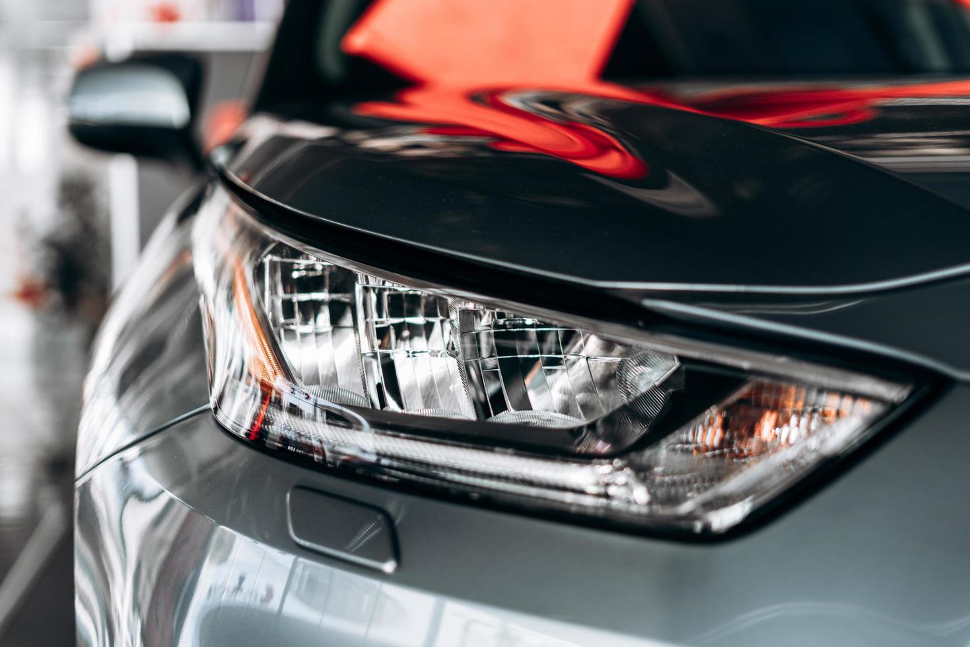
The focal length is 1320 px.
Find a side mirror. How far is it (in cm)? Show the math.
Location: (138, 107)
Endpoints: (68, 102), (195, 113)
Span in pixels = √((195 - 68)² + (113 - 102)²) = 127 px
True span ≈ 20.0 cm
Depth = focal length × true span / span in pixels = 1320 × 20.0 / 127 = 207.9 cm
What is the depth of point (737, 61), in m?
2.40
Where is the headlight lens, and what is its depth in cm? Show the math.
Location: (504, 390)
Endpoints: (208, 327), (848, 448)
Span in pixels = √((848 - 208)² + (448 - 327)²) = 651 px
True span ≈ 55.0 cm
Depth = focal length × true span / span in pixels = 1320 × 55.0 / 651 = 111.5 cm
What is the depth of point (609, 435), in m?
1.09
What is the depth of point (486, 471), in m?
1.09
